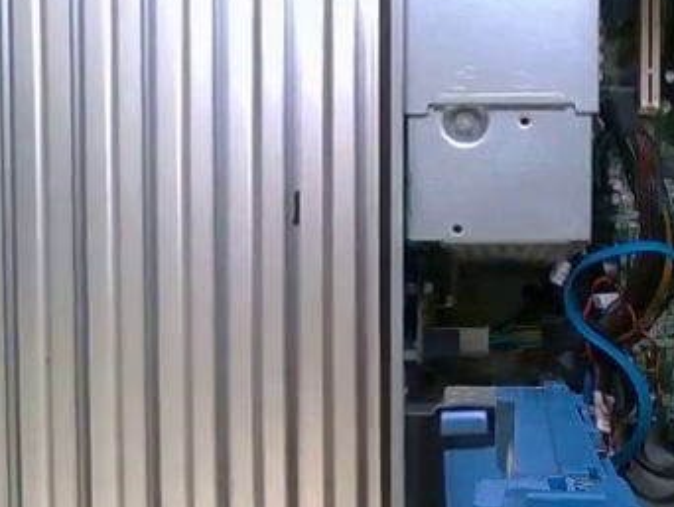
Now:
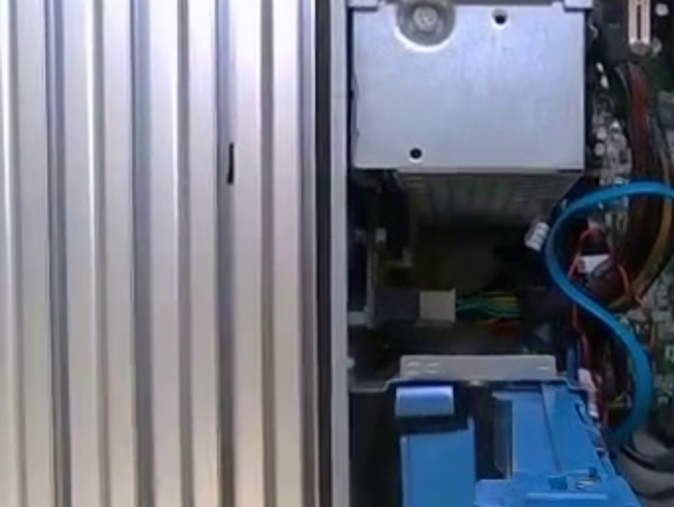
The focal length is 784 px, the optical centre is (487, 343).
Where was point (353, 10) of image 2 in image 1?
[409, 116]
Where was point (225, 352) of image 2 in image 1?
[292, 372]
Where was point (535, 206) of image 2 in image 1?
[557, 254]
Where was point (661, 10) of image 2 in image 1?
[669, 77]
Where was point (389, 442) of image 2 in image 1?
[435, 456]
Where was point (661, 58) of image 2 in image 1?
[670, 117]
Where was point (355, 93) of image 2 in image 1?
[410, 182]
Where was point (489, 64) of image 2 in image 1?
[516, 157]
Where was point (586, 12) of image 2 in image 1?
[593, 115]
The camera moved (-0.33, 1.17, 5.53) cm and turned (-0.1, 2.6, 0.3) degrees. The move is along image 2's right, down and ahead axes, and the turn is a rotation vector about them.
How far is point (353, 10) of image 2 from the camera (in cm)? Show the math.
Match in image 1: (409, 116)
Lens distortion: small
Without the rotation = (409, 116) rotated by (0.1, -2.6, -0.3) degrees = (372, 114)
Disparity in y = 114 - 10 = 104 px
Pixels from centre = 114 - 343 = -229 px
Depth = (focal length * move down - pixels from centre * move ahead) / disparity = (784 * 1.17 - (-229) * 5.53) / 104 = (917.28 - (-1266.37)) / 104 = 2183.65 / 104 = 21.0 cm
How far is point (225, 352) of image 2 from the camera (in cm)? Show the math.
Match in image 1: (292, 372)
Lens distortion: small
Without the rotation = (292, 372) rotated by (0.1, -2.6, -0.3) degrees = (254, 372)
Disparity in x = 254 - 225 = 29 px
Pixels from centre = 254 - 487 = -233 px
Depth = (focal length * move right - pixels from centre * move ahead) / disparity = (784 * (-0.33) - (-233) * 5.53) / 29 = (-258.72 - (-1288.49)) / 29 = 1029.77 / 29 = 35.5 cm
